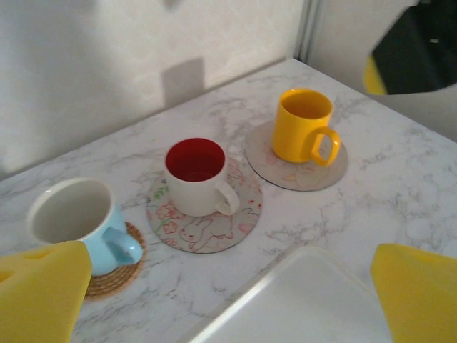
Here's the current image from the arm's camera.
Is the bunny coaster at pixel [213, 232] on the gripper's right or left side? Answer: It's left for the bunny coaster at pixel [213, 232].
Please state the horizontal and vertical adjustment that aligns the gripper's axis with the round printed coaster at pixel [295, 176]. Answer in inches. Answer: Go 4.1 in right and 6.3 in down.
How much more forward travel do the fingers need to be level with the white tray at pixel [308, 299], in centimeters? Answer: It's 14.1 cm.
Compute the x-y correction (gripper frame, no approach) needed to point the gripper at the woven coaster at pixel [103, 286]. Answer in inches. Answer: Aligning the claw with the woven coaster at pixel [103, 286] in the end effector's frame takes 6.0 in left and 8.3 in down.
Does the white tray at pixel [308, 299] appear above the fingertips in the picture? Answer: Nope.
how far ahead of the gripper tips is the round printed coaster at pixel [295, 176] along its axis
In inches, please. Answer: That'd be 12.7 in.
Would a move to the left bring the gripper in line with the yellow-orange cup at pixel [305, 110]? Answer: Nope
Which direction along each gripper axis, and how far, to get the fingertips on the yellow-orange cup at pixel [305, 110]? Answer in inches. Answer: It's 4.8 in right, 2.7 in down and 15.2 in forward.
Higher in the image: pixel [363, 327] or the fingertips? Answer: The fingertips are higher in the image.
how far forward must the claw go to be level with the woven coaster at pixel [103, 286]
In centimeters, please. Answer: Something like 14.9 cm.
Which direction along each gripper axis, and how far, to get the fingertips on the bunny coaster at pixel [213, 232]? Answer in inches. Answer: Using the gripper's own axes, the move from the fingertips to the bunny coaster at pixel [213, 232] is 1.0 in left, 7.5 in down and 8.8 in forward.
